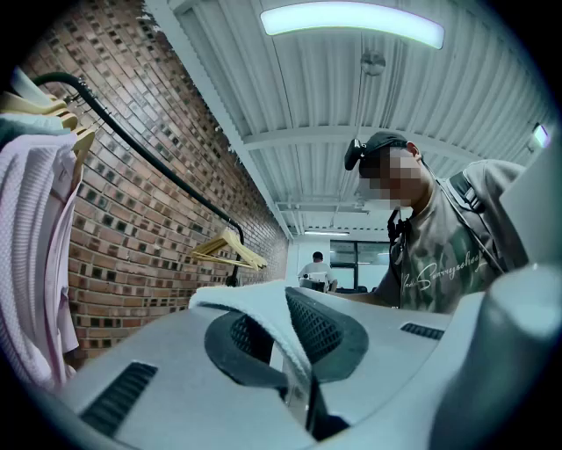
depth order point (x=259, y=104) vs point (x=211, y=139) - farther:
point (x=259, y=104)
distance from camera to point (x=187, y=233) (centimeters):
82
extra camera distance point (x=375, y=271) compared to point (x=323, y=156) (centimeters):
193
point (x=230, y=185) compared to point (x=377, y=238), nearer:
point (x=230, y=185)
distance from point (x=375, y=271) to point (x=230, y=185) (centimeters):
477
